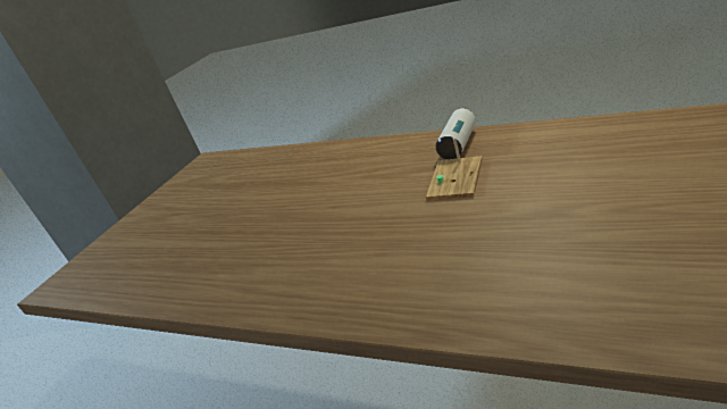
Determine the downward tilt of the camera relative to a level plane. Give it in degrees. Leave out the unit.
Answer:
29
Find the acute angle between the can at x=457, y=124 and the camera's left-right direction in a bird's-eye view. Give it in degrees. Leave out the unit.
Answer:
67
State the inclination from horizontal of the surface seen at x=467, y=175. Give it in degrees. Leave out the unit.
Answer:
1
